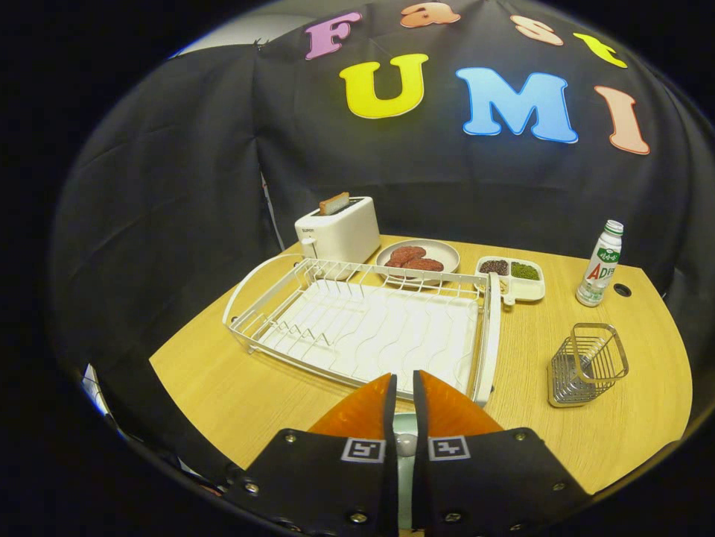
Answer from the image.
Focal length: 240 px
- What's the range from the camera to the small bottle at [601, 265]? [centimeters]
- 26.8cm
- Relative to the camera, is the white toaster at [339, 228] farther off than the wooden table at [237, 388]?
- yes
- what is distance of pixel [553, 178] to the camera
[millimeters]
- 478mm
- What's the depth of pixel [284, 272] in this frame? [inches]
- 26.5in
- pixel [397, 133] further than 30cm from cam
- yes
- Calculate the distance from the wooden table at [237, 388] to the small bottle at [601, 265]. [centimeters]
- 67.6cm
